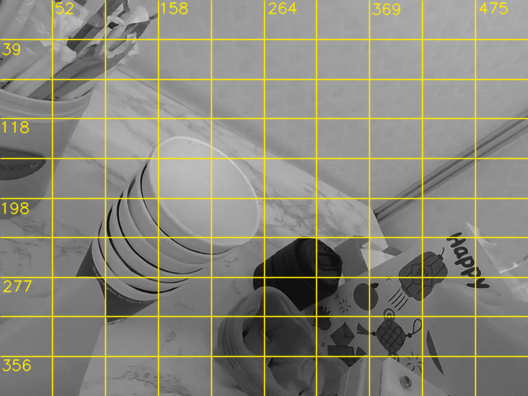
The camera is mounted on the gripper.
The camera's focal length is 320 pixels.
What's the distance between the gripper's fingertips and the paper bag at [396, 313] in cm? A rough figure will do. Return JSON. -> {"value_cm": 37}
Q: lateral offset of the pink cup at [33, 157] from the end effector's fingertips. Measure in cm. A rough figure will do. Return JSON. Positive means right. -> {"right_cm": -19}
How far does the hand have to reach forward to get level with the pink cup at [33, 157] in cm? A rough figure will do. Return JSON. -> {"value_cm": 17}
